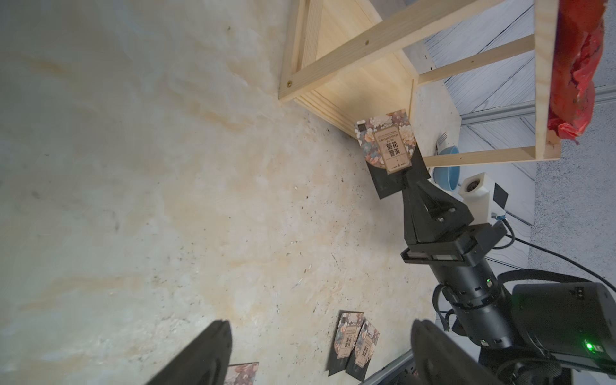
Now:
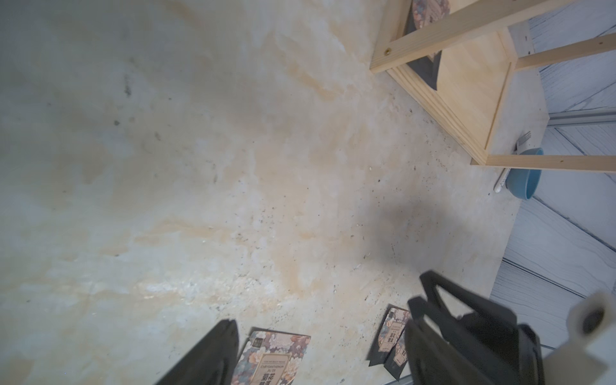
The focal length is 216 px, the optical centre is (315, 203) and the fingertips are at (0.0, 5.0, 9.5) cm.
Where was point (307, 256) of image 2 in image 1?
[241, 283]
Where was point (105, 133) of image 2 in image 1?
out of view
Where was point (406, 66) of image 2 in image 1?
[310, 94]
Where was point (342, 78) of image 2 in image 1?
[250, 110]
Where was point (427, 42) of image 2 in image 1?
[323, 72]
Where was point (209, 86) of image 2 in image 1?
[96, 137]
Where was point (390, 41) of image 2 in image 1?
[291, 74]
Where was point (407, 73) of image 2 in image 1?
[312, 100]
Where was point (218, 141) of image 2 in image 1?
[115, 189]
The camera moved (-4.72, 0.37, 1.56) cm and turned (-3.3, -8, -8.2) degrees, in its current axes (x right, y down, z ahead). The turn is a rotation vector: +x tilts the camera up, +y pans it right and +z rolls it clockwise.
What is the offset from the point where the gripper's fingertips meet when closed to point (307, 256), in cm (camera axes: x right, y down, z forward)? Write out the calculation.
In image 1: (241, 283)
Lens distortion: small
Without the rotation = (241, 283) rotated by (3.3, 8, 8.2) degrees = (265, 258)
Shift in x = 265 − 307 = -42 px
Pixels from centre = 265 − 315 = -50 px
Depth = (focal length × move right − pixels from centre × move ahead) / shift = (216 × (-4.72) − (-50) × 1.56) / (-42) = (-1019.52 − (-78)) / (-42) = -941.52 / (-42) = 22.4 cm
Right of the camera ≈ -0.8 cm
Down from the camera ≈ 5.1 cm
From the fingertips = (right, down, depth) − fingertips = (-0.8, 5.1, 22.4) − (0.0, 5.0, 9.5) = (-0.8, 0.1, 12.9) cm
Is that point where the fingertips would close? no
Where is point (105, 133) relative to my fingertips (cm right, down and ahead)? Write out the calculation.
In image 1: out of view, so can't triangulate
Estimated depth ≈ 12.3 cm
Right of the camera ≈ -12.0 cm
Down from the camera ≈ -3.8 cm
From the fingertips = (right, down, depth) − fingertips = (-12.0, -3.8, 12.3) − (0.0, 5.0, 9.5) = (-12.0, -8.8, 2.8) cm
Is that point where the fingertips would close? no
